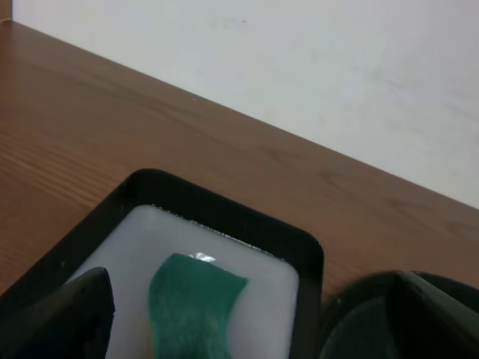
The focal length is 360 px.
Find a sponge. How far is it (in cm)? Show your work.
Pixel: (192, 304)
Opposite edges: (148, 302), (228, 319)
Size in pixels = √((228 − 148)² + (319 − 302)²) = 82 px
Real size ≈ 5.6 cm
Depth = focal length × real size / size in pixels = 360 × 5.6 / 82 = 24.6 cm
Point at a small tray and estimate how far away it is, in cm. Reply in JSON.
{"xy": [248, 332], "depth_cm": 27.1}
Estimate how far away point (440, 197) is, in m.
0.600
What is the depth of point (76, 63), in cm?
57.2
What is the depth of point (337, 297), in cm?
31.7
